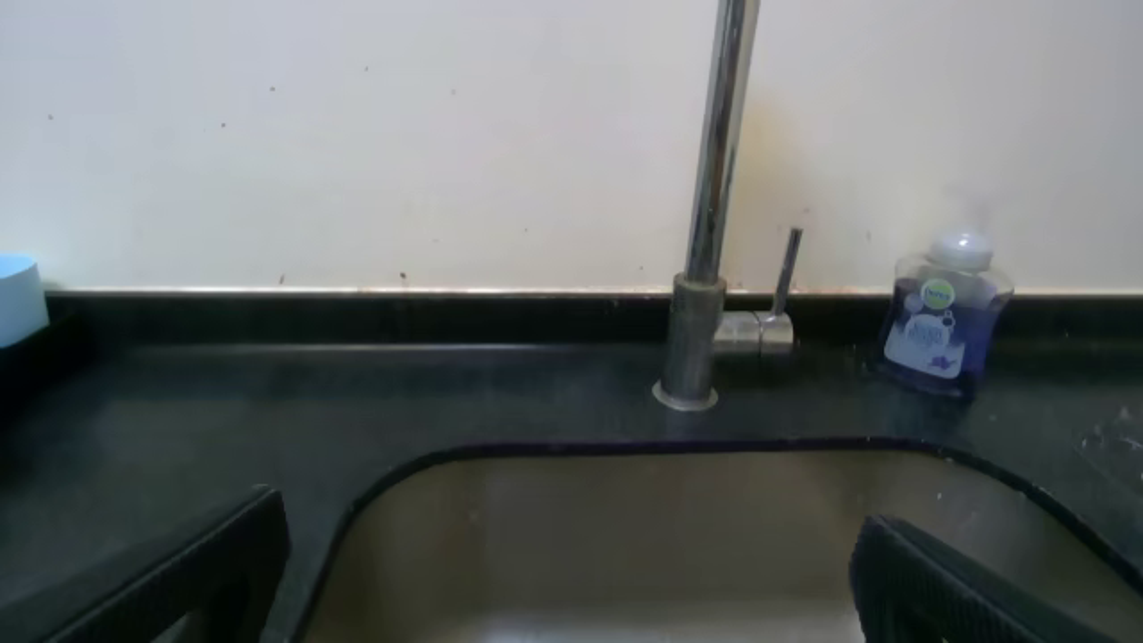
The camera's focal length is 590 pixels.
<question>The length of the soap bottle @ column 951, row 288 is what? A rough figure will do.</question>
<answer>Around 11 cm.</answer>
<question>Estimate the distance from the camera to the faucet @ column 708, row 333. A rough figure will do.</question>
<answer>Around 36 cm.</answer>
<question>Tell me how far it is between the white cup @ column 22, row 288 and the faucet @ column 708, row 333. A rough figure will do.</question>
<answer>Around 44 cm.</answer>
